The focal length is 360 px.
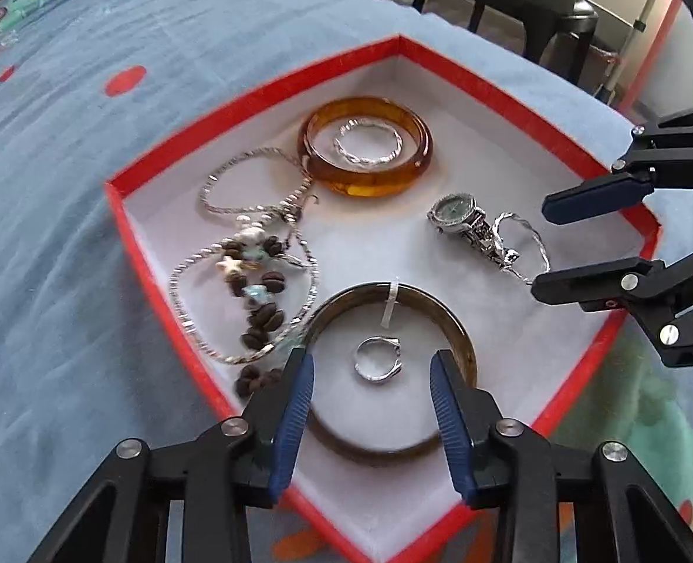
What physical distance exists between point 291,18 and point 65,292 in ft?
0.99

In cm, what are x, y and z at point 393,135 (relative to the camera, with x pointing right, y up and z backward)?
(2.7, 8.5, -19.9)

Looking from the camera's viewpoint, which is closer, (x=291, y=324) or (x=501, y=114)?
(x=291, y=324)

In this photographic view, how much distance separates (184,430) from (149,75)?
283 millimetres

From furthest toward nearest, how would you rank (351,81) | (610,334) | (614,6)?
(614,6) > (351,81) > (610,334)

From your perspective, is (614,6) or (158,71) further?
(614,6)

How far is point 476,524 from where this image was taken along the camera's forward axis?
112 millimetres

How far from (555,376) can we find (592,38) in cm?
133.0

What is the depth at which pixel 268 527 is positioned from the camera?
4.36 inches

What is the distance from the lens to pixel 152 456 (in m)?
0.07

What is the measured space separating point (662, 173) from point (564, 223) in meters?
0.06

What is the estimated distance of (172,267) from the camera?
0.536 ft

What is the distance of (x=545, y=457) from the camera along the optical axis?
64 mm

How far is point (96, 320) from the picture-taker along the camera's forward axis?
14.5cm

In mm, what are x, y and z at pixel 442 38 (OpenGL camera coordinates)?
(86, 224, -271)

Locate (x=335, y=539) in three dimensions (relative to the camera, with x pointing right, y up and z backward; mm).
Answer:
(-5, -79, -90)

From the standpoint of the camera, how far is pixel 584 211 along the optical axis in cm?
14.5

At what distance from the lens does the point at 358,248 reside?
0.17 metres

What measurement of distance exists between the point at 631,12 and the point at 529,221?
1370 mm

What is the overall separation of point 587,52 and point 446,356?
1274mm

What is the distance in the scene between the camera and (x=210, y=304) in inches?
5.98

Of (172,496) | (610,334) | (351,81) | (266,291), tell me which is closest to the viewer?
(172,496)

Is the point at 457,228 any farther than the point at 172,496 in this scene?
Yes
